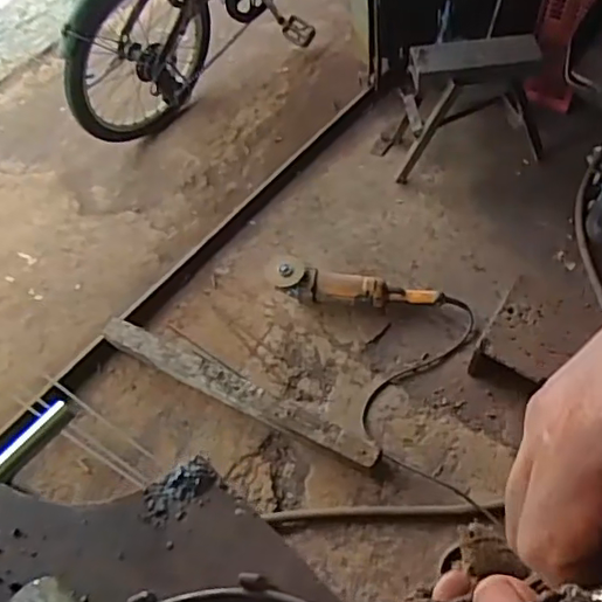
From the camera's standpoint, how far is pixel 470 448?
1.23 m

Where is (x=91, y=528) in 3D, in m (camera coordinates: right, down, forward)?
(-0.124, 0.136, 0.413)

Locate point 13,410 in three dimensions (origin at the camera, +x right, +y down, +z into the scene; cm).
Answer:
(-58.3, 22.3, 141.4)

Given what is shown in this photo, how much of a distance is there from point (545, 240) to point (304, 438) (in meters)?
0.68

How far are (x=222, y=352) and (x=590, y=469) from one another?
1256 millimetres

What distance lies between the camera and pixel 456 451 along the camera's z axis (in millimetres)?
1230

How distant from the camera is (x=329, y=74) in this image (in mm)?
1867

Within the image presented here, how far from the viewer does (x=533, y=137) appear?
59.82 inches

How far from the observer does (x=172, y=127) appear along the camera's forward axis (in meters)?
1.87

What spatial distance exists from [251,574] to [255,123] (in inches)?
60.79

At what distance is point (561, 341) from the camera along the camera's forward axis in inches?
46.87

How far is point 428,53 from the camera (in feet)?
4.54

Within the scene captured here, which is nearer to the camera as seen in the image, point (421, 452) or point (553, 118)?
point (421, 452)

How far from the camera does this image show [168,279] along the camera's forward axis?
153.2 cm

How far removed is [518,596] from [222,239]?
1430 mm

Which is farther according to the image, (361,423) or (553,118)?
(553,118)

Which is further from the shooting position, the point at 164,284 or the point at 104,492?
the point at 164,284

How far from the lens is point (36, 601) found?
0.35 metres

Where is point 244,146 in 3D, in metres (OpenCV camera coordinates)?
(-0.144, -0.400, 1.738)

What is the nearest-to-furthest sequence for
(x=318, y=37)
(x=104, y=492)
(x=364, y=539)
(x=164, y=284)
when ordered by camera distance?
(x=364, y=539) → (x=104, y=492) → (x=164, y=284) → (x=318, y=37)

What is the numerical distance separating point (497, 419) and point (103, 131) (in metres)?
1.23

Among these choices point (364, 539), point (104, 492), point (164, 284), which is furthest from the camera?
point (164, 284)

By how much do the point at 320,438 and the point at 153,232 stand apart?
717mm
